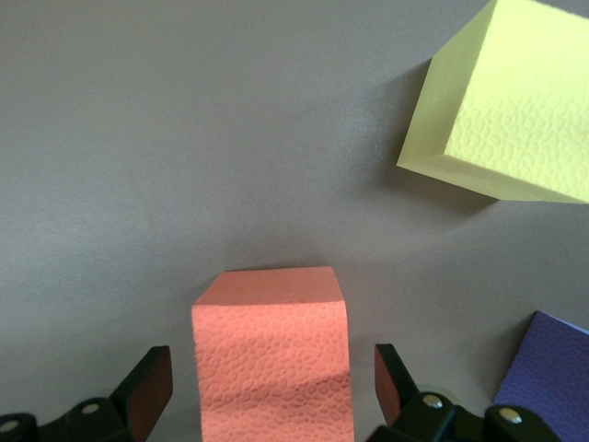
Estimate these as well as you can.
Operator question: is the yellow block @ column 500, row 126 on the right of the gripper?
[A] No
[B] Yes
-> B
Does the purple block @ column 547, row 379 lie on the left-hand or right-hand side of the gripper?
[A] left
[B] right
-> B
Where along the depth axis is the orange block @ column 271, row 327, counting from the camera?
[A] 25 cm
[B] 14 cm
-> B
Suppose you drive the end effector forward by 2 cm. Would you still come up short of the purple block @ column 547, row 379?
[A] Yes
[B] No
-> B
In the picture from the camera on the wrist, what's the up/down difference between the purple block @ column 547, row 379 and the gripper's direction line (centimetres)? No need to be exact.
-> 2 cm down.
